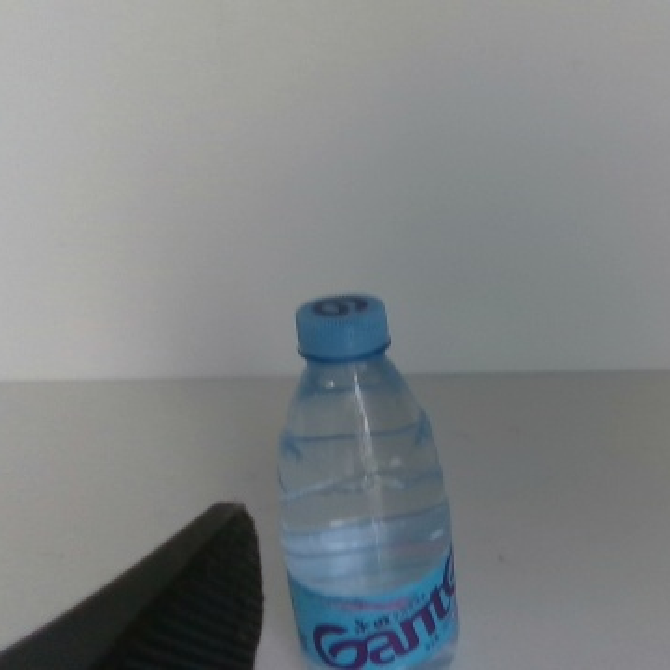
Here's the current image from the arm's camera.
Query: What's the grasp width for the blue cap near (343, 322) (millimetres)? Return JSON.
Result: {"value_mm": 33}
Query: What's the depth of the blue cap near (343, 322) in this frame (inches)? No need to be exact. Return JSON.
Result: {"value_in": 12}
